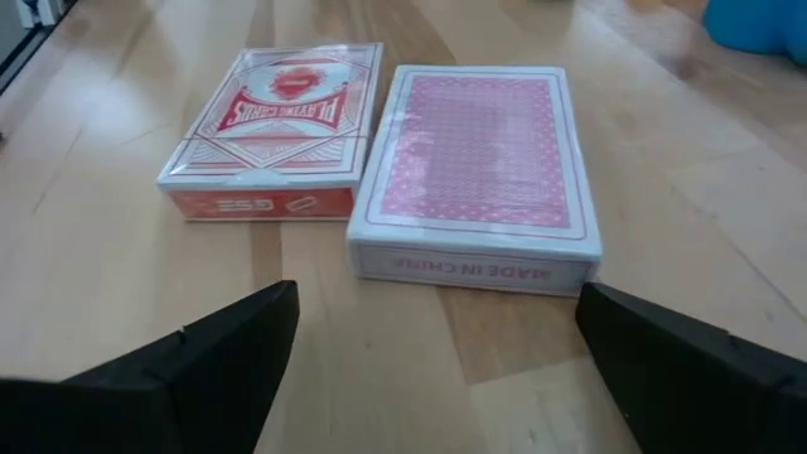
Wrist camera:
Q: check: width of the pink-backed pack at 473,177 < 20 centimeters?
A: yes
